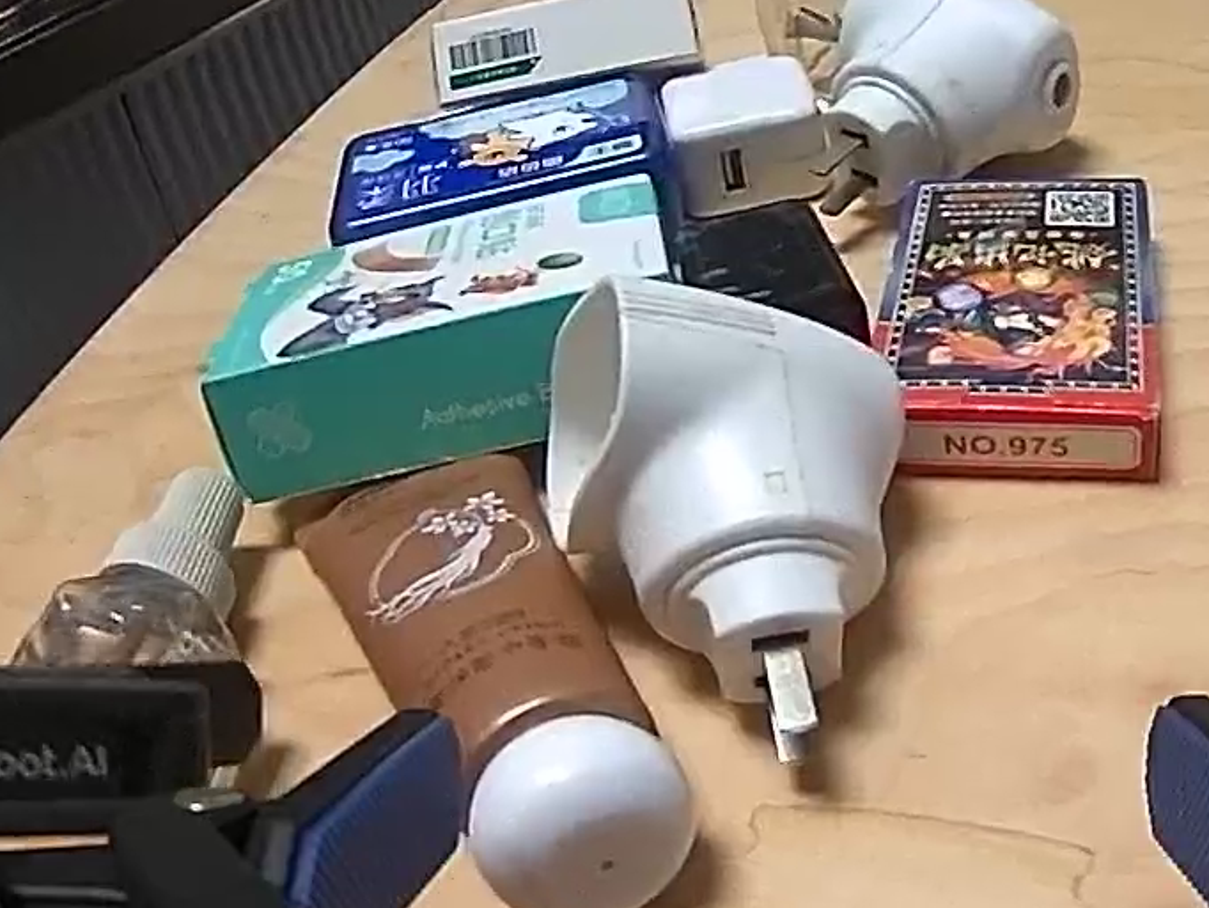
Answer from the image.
**Question:** Sliding the brown bottle located at 444,568 straight sideways in the image until it meets the red card pack, which direction would it travel: left or right?
**Answer:** Right

**Question:** For the red card pack to have a larger x coordinate than the brown bottle located at 444,568, which way must the x-axis increase across the image: right or left?
**Answer:** Right

**Question:** If I flick the bandage box located at 396,352 sideways toward whichever left-or-right border of the image is farthest, does it go right or left?
**Answer:** Right

